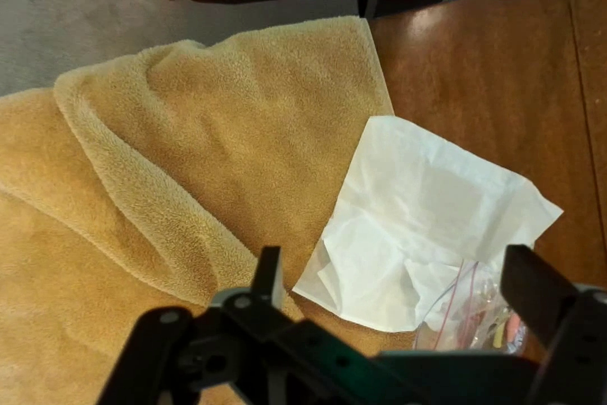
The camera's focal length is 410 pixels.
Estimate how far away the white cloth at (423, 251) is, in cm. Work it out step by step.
Real size ≈ 18.5 cm
Endpoints: (385, 331), (471, 153)
Size in pixels = √((471 − 385)² + (331 − 153)²) = 198 px
Depth = focal length × real size ÷ size in pixels = 410 × 18.5 ÷ 198 = 38.3 cm
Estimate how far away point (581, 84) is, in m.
0.39
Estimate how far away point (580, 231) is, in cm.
40.1
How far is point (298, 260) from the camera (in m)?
0.42
